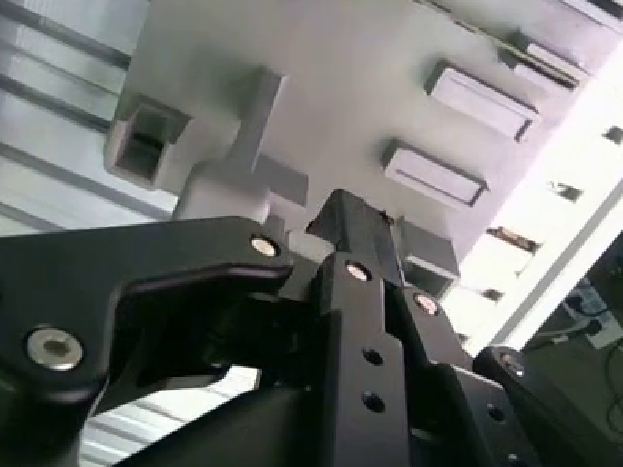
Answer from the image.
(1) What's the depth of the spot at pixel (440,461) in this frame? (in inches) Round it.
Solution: Around 4 in.
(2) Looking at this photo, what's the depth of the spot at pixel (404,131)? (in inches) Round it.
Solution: The camera is 13 in from the spot at pixel (404,131).
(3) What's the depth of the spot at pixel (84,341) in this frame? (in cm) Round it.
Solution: Approximately 8 cm.
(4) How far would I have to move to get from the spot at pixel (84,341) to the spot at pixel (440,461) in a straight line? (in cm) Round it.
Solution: Straight line: 5 cm.
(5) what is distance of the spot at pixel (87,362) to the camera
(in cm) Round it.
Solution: 7 cm from the camera.
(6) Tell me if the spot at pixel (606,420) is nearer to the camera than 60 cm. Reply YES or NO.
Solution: NO
